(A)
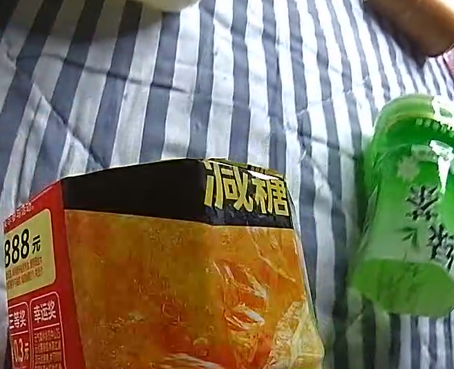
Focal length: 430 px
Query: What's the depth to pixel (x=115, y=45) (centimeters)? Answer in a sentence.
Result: Measured from the camera, pixel (x=115, y=45) is 20.4 centimetres away.
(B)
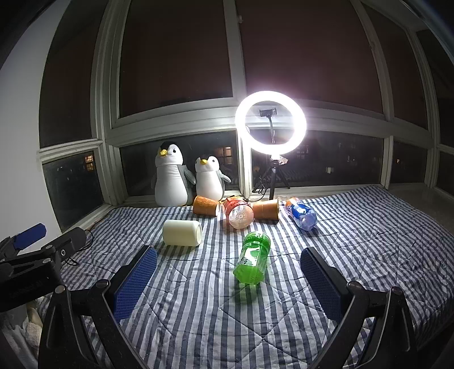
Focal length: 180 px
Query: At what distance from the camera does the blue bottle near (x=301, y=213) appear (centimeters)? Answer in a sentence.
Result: In camera coordinates, the blue bottle near (x=301, y=213) has a depth of 48.6 centimetres.
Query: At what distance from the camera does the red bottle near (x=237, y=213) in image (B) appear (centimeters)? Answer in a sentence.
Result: The z-distance from the camera to the red bottle near (x=237, y=213) in image (B) is 53.0 centimetres.
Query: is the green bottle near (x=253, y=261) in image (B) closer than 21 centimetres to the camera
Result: no
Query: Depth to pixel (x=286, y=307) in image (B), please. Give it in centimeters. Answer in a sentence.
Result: Along the camera's viewing axis, pixel (x=286, y=307) in image (B) is 26.3 centimetres out.
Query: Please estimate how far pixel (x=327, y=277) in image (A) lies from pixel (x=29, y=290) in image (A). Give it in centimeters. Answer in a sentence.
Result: The 3D distance between pixel (x=327, y=277) in image (A) and pixel (x=29, y=290) in image (A) comes to 15.8 centimetres.
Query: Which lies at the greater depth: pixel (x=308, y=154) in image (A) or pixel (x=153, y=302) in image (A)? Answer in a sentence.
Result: Checking pixel (x=308, y=154) in image (A) against pixel (x=153, y=302) in image (A), the farther from the camera turns out to be pixel (x=308, y=154) in image (A).
